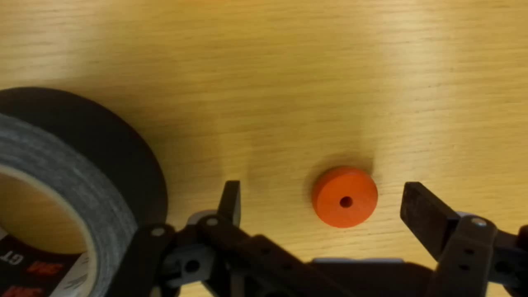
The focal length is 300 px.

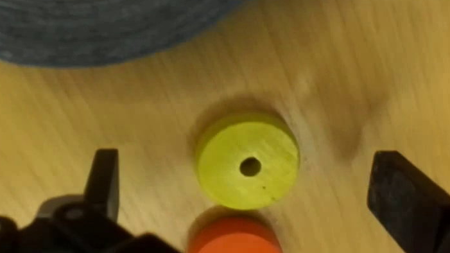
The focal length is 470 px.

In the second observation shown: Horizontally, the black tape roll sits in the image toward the left.
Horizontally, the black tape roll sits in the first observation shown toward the left.
